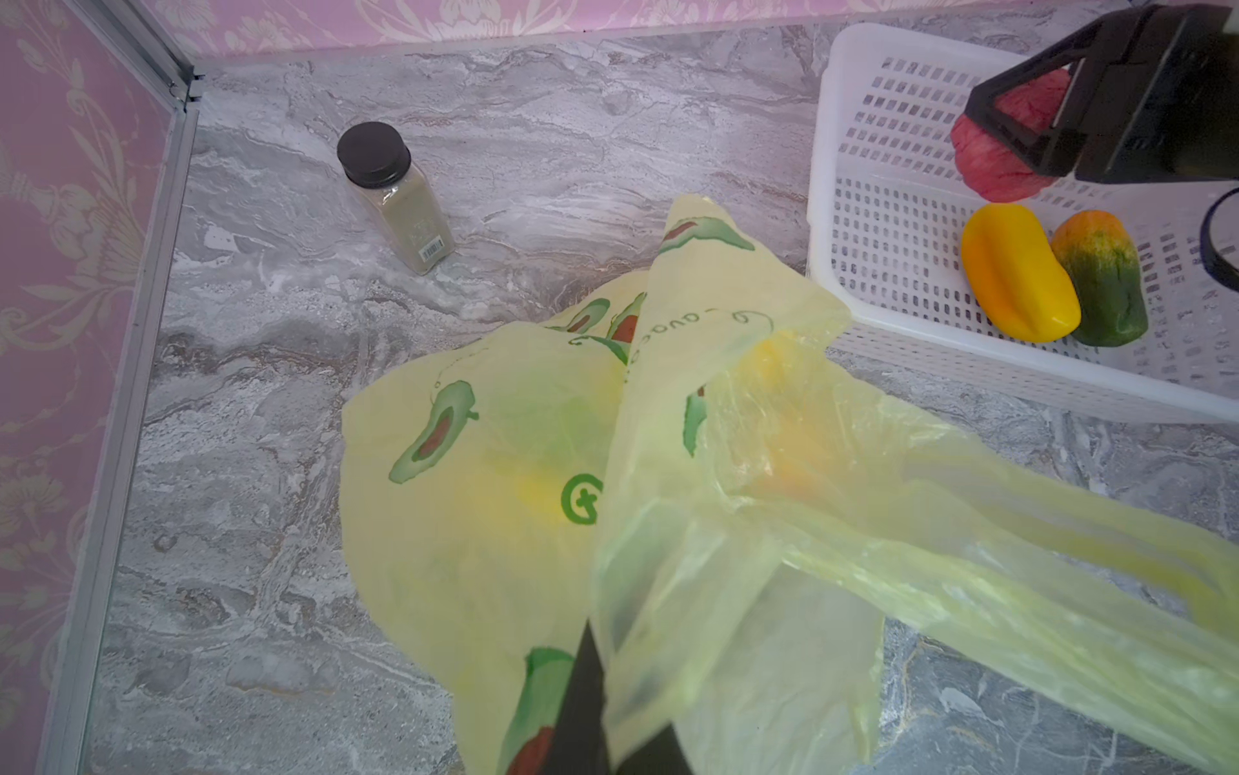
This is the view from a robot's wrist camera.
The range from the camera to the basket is 427 millimetres.
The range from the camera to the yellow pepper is 354 millimetres.
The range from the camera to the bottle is 288 millimetres.
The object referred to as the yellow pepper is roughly 120 millimetres long.
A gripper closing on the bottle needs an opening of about 42 millimetres.
